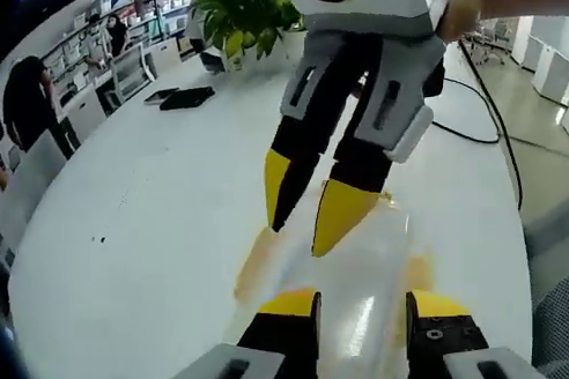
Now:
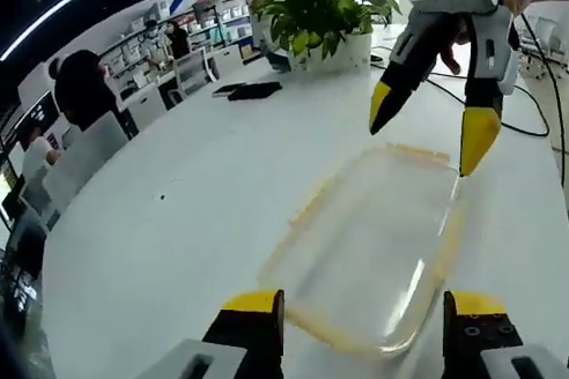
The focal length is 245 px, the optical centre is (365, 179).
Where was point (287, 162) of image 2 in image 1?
[223, 191]
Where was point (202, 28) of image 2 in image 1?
[142, 21]
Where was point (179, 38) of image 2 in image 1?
[119, 33]
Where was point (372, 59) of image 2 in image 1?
hidden
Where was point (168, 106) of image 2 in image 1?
[106, 111]
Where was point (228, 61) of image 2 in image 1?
[165, 57]
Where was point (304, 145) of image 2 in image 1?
[240, 167]
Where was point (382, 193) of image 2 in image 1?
hidden
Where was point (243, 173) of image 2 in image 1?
[179, 207]
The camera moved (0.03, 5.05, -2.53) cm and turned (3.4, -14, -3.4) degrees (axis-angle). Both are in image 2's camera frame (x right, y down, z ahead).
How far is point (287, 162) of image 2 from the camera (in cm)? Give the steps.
In image 1: (223, 191)
Lens distortion: too large to triangulate
Depth ≈ 35.1 cm
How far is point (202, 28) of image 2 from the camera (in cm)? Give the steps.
In image 1: (142, 21)
Lens distortion: too large to triangulate
Depth ≈ 335.7 cm
